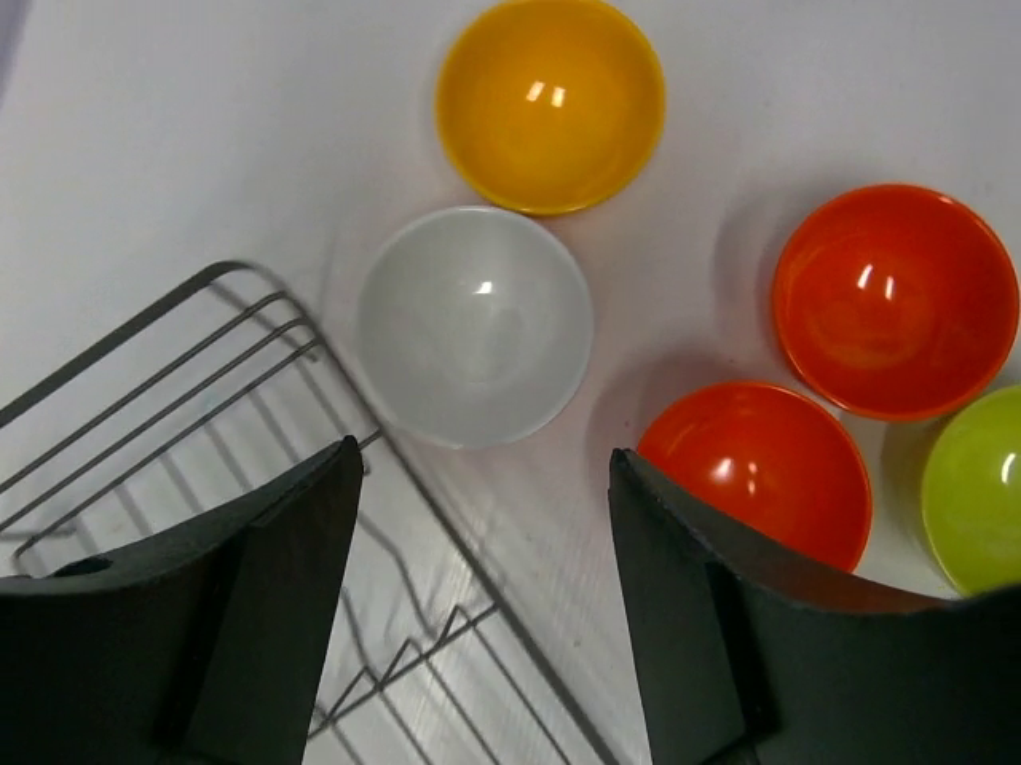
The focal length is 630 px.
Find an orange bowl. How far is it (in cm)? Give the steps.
Position in the image: (895, 286)
Edge pixels: (894, 185), (894, 419)
Apparent span = 419 − 185 = 234 px
Actual span ≈ 11.0 cm
Depth = focal length × actual span ÷ apparent span = 630 × 11.0 ÷ 234 = 29.6 cm
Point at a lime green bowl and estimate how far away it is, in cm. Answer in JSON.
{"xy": [973, 469], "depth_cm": 30.9}
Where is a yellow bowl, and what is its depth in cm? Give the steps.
Position in the image: (551, 94)
Edge pixels: (436, 107), (664, 107)
Apparent span = 664 − 436 = 228 px
Actual span ≈ 11.0 cm
Depth = focal length × actual span ÷ apparent span = 630 × 11.0 ÷ 228 = 30.4 cm
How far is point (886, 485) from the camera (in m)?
0.335
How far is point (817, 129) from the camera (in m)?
0.346
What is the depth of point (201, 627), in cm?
7.4
